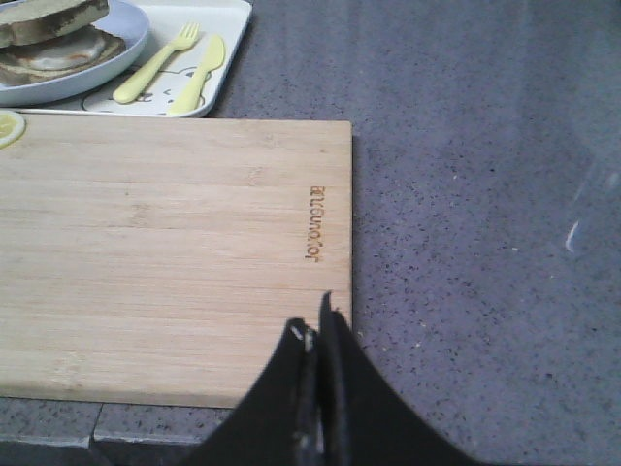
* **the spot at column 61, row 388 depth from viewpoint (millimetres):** 240
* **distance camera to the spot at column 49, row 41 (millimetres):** 437
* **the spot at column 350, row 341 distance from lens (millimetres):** 98
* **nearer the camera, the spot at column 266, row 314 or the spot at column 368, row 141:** spot at column 266, row 314
